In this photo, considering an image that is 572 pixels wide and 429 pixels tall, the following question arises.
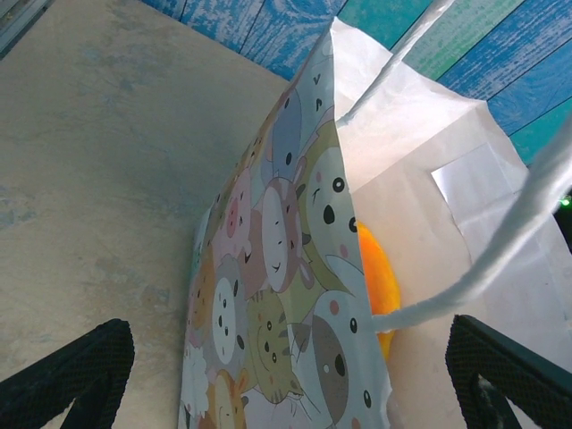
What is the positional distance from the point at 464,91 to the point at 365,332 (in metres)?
0.569

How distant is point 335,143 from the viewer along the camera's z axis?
0.128 m

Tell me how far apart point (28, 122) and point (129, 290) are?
7.62 inches

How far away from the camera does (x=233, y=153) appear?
1.453ft

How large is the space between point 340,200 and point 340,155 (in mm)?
17

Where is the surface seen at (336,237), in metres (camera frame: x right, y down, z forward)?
(0.017, 0.008, 0.123)

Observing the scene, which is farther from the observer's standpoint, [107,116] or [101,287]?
[107,116]

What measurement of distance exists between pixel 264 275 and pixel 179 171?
263 millimetres

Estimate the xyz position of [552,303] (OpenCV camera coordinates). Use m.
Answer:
(0.138, 0.046, 0.180)

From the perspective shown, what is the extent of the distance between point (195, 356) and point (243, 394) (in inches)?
3.52

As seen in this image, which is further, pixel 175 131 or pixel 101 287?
pixel 175 131

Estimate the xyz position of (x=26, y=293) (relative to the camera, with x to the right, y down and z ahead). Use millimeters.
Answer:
(-214, 64, 282)

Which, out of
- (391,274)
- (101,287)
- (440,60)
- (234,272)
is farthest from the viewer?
(440,60)

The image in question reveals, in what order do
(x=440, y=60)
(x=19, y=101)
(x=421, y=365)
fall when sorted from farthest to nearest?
(x=440, y=60) → (x=19, y=101) → (x=421, y=365)

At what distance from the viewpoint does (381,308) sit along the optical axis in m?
0.243

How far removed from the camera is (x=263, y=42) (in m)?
0.524

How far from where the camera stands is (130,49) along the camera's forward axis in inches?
17.00

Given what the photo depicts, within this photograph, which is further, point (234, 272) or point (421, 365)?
point (421, 365)

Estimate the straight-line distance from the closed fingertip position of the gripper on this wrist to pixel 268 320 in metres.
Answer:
0.072

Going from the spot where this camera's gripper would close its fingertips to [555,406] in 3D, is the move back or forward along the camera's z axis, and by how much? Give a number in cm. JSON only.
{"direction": "back", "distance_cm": 3.7}

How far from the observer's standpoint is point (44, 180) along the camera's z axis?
0.323 metres

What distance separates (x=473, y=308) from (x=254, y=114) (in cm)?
37.5

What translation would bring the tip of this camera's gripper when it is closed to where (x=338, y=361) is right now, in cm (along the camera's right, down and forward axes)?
(1.6, 1.6, 2.2)

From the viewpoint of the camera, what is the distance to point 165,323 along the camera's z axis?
1.062 ft

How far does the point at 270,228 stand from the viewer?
0.559 feet

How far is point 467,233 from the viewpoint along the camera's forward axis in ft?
0.735

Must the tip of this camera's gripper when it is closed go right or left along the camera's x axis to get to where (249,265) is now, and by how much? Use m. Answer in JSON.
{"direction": "left", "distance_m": 0.021}
